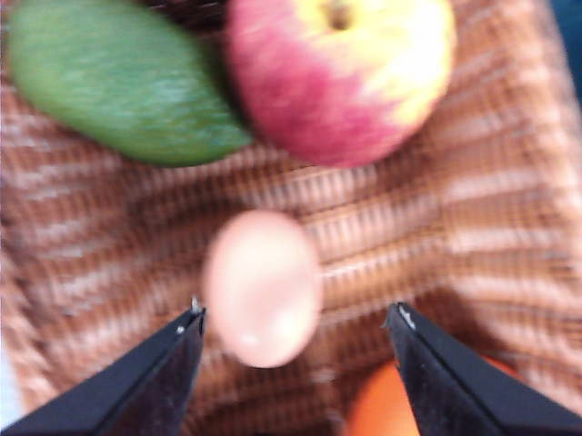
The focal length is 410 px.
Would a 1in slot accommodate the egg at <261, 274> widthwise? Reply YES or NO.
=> NO
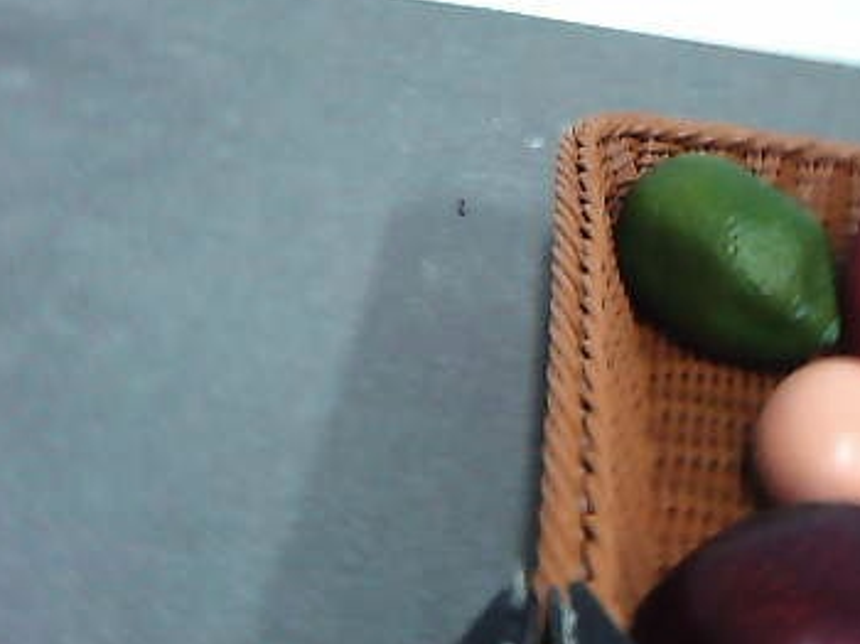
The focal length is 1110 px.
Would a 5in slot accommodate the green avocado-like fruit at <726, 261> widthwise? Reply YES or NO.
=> YES
